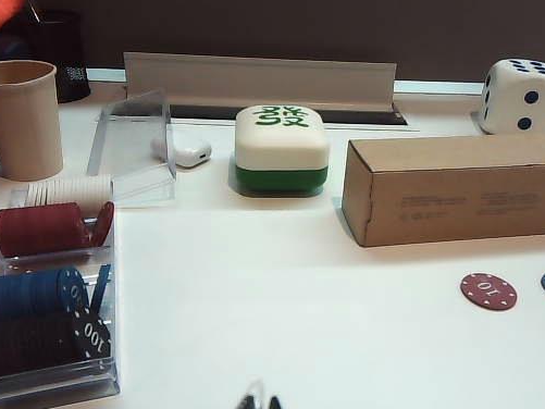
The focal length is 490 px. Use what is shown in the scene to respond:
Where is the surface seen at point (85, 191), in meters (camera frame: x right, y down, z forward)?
(-0.141, -0.009, 0.386)

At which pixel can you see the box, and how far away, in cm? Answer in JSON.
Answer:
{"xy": [494, 187], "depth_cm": 38.2}

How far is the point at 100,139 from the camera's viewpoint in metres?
0.555

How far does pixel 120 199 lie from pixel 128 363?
0.196 m

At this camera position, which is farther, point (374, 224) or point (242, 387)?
point (374, 224)

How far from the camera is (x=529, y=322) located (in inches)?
12.54

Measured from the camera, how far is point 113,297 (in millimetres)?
333

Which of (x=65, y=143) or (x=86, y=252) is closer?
(x=86, y=252)

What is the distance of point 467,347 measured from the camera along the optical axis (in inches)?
11.79

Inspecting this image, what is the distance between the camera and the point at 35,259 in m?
0.353

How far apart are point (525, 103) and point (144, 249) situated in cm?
46.3

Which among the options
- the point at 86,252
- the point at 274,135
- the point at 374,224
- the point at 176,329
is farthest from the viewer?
the point at 274,135

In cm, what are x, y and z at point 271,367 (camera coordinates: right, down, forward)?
(-0.1, 9.5, 28.6)

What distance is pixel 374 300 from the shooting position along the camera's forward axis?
336 millimetres

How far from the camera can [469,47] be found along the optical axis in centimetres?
70.4

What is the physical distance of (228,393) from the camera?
271mm

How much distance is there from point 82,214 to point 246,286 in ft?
0.454

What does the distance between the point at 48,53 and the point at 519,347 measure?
0.613 metres
